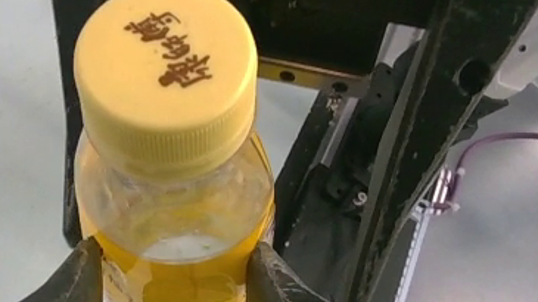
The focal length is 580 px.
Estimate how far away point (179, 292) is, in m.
0.13
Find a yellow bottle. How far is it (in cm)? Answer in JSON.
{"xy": [174, 183], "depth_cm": 9.9}
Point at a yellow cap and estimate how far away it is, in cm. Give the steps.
Pixel: (165, 52)
Edge pixels: (75, 81), (255, 81)
Apparent span = 255 - 75 = 180 px
Real span: about 2.8 cm
Depth = focal length * real span / apparent span = 580 * 2.8 / 180 = 9.0 cm
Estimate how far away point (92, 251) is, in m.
0.13
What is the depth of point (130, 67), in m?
0.09
